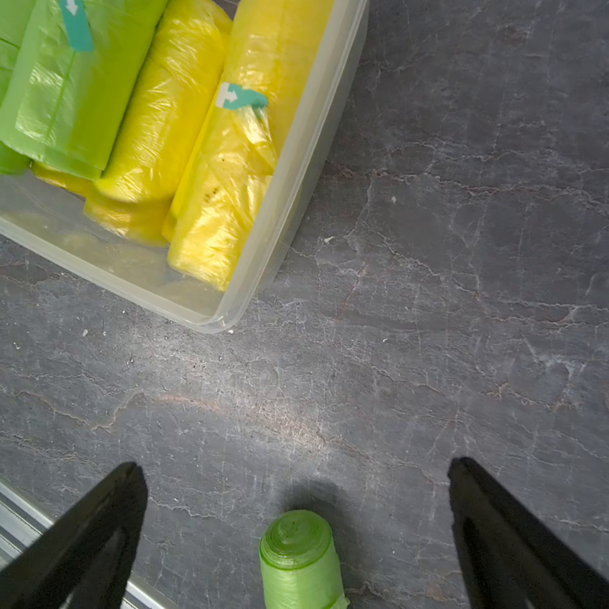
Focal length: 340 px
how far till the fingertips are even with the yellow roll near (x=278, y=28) Looks like 10.9 centimeters.
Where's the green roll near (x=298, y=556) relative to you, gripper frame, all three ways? That's 0.2 centimeters right, 13.8 centimeters down and 5.6 centimeters forward.
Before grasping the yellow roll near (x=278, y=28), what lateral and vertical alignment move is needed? Roughly 0.8 centimeters left and 11.7 centimeters up.
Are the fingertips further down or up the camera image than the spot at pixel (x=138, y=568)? In the camera image, the fingertips appear further up.
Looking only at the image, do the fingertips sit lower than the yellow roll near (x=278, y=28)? Yes.
